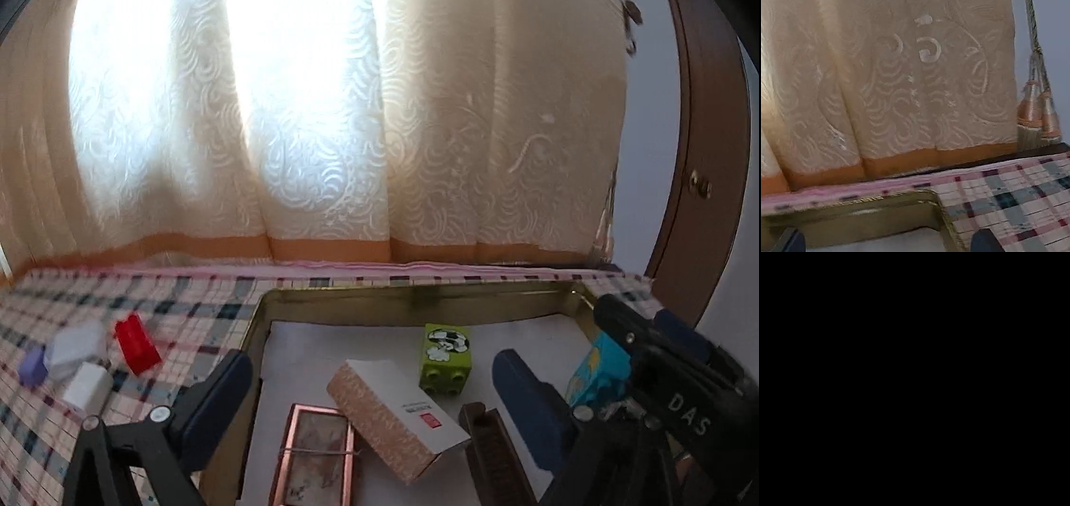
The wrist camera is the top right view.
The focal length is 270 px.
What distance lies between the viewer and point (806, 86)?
0.912 feet

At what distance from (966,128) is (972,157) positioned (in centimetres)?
4.3

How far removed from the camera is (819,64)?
0.892 feet

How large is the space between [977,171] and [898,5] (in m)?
0.21

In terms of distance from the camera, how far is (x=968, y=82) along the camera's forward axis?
0.31m

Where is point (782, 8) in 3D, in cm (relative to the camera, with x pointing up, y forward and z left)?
(12.8, 24.2, 13.5)

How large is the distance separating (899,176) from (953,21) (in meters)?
0.20

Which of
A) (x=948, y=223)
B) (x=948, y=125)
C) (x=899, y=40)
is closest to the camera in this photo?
(x=948, y=223)

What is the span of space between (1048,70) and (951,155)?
207mm

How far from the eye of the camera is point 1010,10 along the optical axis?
0.28m

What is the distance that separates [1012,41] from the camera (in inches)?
11.76

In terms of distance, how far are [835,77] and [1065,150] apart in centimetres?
31.8

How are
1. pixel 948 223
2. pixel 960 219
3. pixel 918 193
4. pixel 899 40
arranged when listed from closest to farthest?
1. pixel 948 223
2. pixel 918 193
3. pixel 960 219
4. pixel 899 40

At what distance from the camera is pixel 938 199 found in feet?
0.65

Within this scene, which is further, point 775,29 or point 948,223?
point 775,29

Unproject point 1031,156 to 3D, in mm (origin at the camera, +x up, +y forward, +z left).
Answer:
(-38, 344, -158)

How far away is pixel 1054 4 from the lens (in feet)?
1.15

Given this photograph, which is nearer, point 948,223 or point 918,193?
point 948,223

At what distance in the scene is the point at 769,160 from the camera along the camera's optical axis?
0.30m

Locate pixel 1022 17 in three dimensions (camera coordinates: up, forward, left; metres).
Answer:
(0.156, 0.346, -0.155)

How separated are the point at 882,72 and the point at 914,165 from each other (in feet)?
0.41

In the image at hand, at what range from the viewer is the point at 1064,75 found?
0.39 metres
